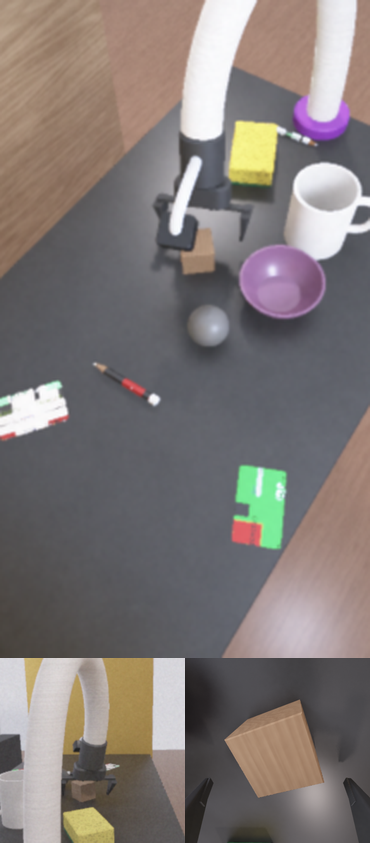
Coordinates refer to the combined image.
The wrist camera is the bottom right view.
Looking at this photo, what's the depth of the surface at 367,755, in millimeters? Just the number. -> 121
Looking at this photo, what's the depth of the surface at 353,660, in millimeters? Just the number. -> 93
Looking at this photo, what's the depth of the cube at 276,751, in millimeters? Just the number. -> 79
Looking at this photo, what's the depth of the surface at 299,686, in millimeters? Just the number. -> 103
